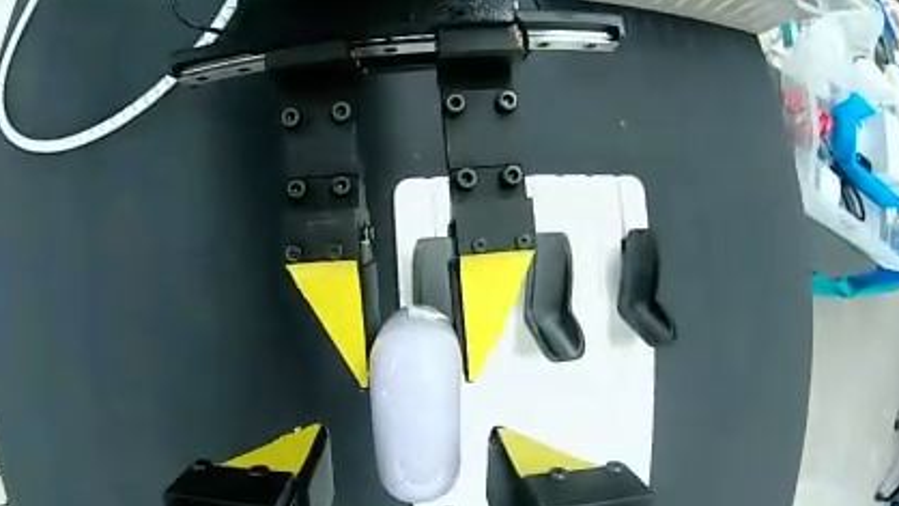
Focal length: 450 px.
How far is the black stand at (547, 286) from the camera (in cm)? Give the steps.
Actual size ≈ 6.7 cm
Edges: (540, 233), (559, 361)
Size in the image = √((559 - 540)² + (361 - 233)²) = 129 px
Depth = focal length × actual size / size in the image = 450 × 6.7 / 129 = 23.4 cm
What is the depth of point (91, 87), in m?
0.26
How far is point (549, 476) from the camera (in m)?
0.08
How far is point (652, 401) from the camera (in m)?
0.26
